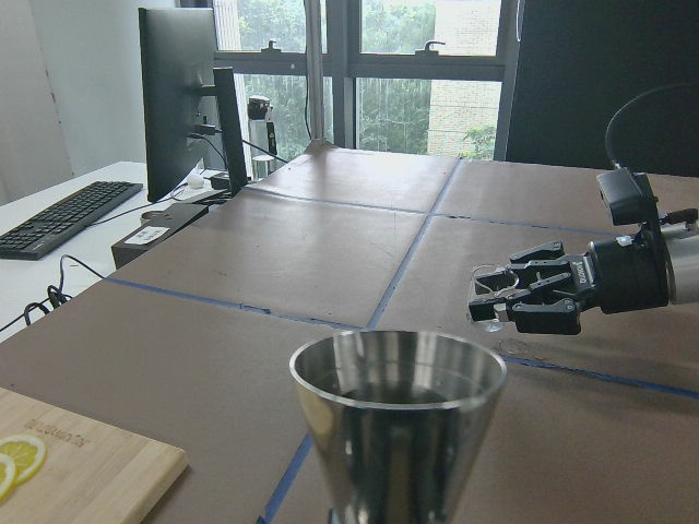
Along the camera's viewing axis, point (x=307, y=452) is 45 cm out.
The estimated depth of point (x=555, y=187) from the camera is 109 cm.
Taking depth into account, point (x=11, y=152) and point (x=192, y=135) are 159 cm apart.
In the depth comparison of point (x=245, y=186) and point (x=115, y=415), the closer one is point (x=115, y=415).
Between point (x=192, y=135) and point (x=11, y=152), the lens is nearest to point (x=192, y=135).
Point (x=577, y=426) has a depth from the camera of 47 cm.
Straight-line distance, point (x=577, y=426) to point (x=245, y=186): 83 cm.
